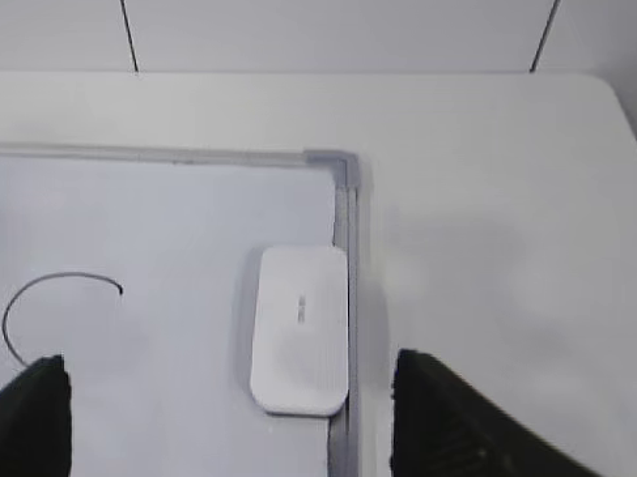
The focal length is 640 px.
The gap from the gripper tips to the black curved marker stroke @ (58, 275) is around 0.406 m.
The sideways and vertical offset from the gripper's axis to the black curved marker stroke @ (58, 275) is 0.127 m to the left and 0.145 m down.
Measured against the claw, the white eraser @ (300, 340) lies right.
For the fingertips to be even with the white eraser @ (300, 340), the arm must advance 0.271 m.
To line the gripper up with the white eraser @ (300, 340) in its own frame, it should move 0.053 m to the right and 0.154 m down.
